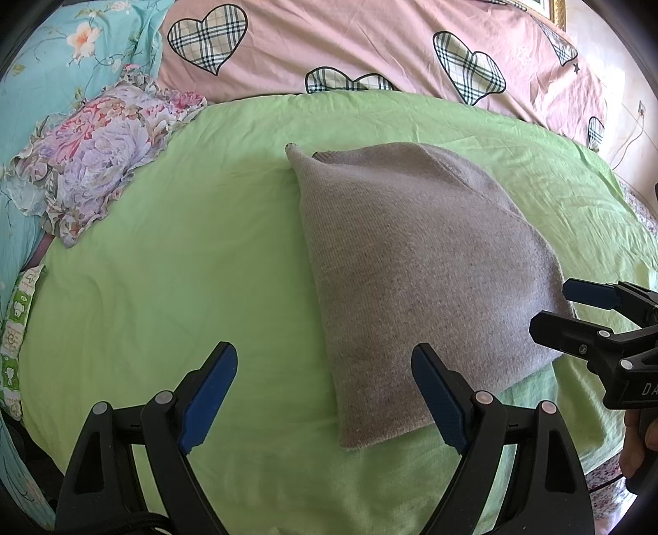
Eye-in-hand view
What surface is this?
A bed with a green sheet
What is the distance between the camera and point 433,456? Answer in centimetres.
12.6
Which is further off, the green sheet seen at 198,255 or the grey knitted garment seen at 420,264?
green sheet
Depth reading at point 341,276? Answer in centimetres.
16.6
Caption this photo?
Black gripper jaws reach over a greyish-brown knitted item on a green bed sheet.
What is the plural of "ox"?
Oxen
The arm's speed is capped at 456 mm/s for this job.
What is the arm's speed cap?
456 mm/s
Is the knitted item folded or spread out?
It is folded into a compact shape.
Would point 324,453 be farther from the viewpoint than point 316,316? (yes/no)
no
